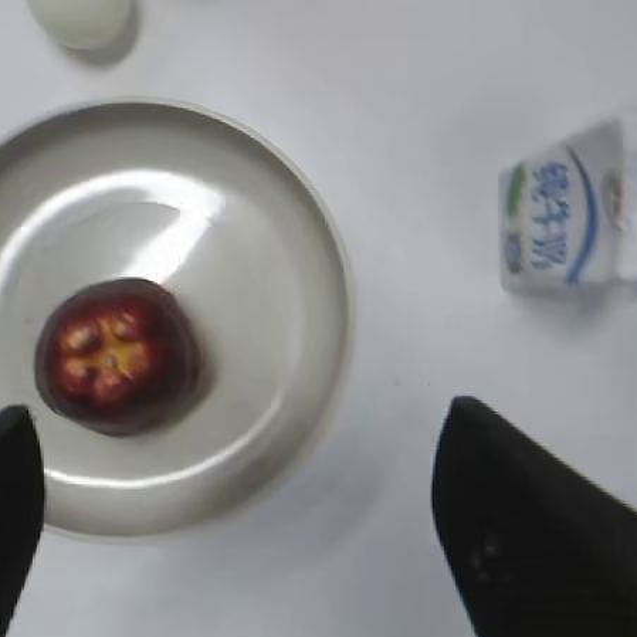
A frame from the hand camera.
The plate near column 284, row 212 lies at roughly 32.7 cm from the camera.
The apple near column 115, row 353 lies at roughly 27.9 cm from the camera.
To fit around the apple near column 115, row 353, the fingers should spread 6.7 cm.
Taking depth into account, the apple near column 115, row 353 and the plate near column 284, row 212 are 10.6 cm apart.
